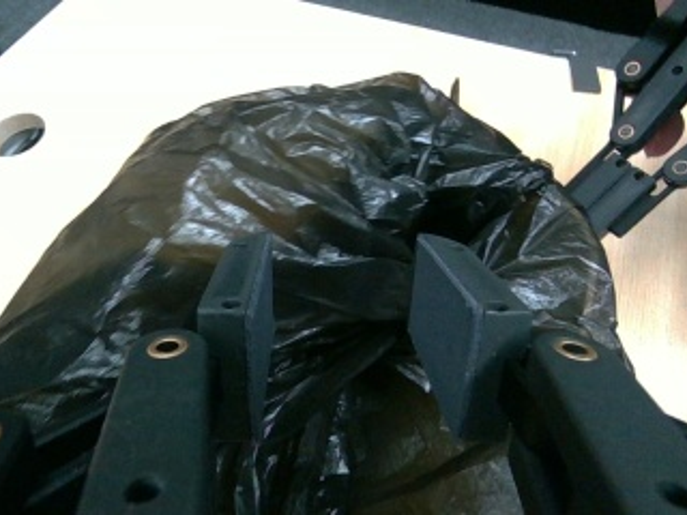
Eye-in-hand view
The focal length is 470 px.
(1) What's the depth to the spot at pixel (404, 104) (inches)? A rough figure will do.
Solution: ~6 inches
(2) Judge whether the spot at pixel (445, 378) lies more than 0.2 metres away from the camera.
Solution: No
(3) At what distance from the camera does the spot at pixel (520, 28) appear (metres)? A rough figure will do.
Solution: ~1.30 metres
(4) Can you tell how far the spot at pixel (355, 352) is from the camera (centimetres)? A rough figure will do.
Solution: ~13 centimetres
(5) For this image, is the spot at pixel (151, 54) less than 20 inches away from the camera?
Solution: Yes
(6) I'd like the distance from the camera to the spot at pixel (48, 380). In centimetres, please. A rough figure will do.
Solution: ~9 centimetres
